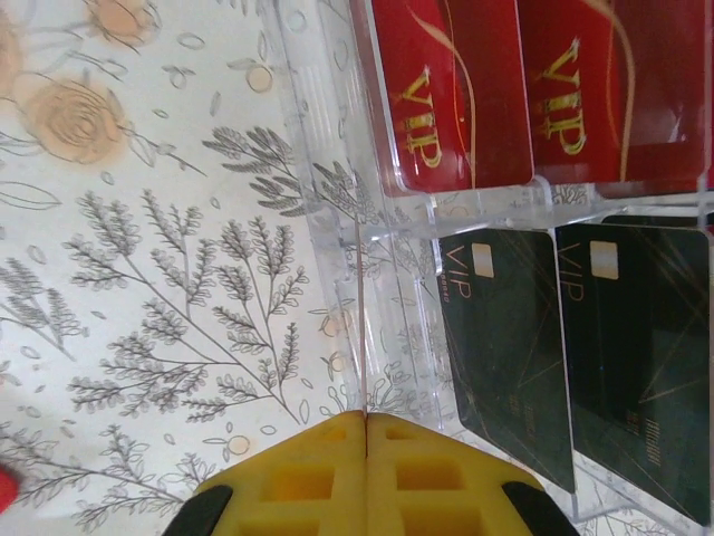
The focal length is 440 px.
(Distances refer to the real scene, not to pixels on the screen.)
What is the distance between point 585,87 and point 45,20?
0.553 feet

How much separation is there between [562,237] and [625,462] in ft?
0.250

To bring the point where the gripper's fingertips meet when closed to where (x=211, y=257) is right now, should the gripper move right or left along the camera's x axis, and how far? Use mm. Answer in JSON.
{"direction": "left", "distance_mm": 59}

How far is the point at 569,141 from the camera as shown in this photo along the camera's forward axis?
12.3cm

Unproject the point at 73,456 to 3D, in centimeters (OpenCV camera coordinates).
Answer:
(-11.3, 7.4, 17.0)

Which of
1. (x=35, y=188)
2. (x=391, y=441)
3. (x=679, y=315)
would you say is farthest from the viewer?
(x=35, y=188)

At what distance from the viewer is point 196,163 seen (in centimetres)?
16.1

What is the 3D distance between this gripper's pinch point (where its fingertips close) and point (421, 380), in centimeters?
11.2

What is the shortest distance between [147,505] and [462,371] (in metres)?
0.142

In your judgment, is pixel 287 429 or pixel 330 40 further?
pixel 287 429

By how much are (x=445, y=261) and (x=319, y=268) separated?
5.2 cm

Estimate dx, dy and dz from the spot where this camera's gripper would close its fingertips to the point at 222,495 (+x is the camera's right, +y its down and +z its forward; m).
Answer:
(-0.021, -0.004, -0.033)

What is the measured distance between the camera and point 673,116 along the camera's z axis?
0.101 metres

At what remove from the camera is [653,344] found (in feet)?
0.390

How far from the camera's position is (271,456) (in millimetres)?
71

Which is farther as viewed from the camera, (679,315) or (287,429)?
(287,429)

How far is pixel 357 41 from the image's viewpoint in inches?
6.54

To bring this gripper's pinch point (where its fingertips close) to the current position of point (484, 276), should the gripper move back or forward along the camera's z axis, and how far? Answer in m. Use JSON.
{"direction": "forward", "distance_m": 0.049}

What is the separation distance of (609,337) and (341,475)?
0.335 ft

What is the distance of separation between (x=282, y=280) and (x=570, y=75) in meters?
0.121

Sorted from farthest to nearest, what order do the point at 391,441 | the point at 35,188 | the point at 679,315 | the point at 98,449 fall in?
1. the point at 98,449
2. the point at 35,188
3. the point at 679,315
4. the point at 391,441

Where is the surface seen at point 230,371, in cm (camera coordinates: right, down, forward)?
(-5.3, 4.2, 17.8)

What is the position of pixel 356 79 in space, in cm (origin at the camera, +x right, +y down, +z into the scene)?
(-0.2, -7.3, 16.9)

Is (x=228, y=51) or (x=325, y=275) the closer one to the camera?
(x=228, y=51)

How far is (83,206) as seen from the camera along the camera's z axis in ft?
0.506

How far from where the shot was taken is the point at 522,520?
5.4cm

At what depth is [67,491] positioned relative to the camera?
0.563 feet
